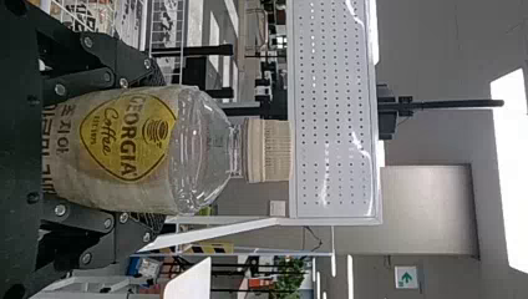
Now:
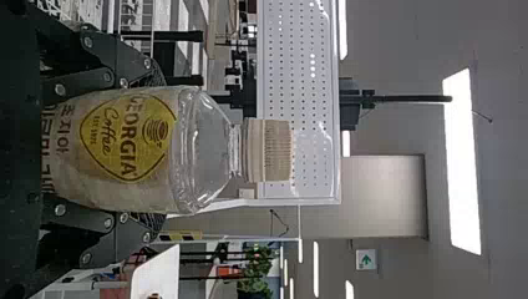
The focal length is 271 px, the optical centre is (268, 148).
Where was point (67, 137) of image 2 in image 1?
moved
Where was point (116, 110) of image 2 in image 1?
moved
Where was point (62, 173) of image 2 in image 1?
moved
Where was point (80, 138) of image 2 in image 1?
moved
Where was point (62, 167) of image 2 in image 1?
moved
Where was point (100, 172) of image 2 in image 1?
moved
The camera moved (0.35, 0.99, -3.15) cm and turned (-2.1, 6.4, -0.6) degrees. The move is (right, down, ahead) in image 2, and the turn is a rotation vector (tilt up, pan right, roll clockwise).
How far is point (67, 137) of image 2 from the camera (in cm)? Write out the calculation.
Same point in image 1: it moved, so can't triangulate
Depth by eye ≈ 10.9 cm
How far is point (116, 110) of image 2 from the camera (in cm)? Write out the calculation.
Same point in image 1: it moved, so can't triangulate
Depth by eye ≈ 10.8 cm
